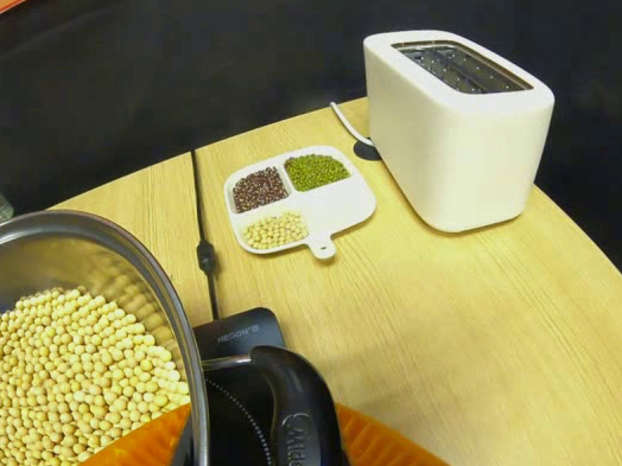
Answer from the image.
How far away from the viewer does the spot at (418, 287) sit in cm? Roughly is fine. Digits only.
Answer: 33
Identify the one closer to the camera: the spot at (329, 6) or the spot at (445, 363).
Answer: spot at (445, 363)
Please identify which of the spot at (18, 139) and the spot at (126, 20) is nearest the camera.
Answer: spot at (126, 20)
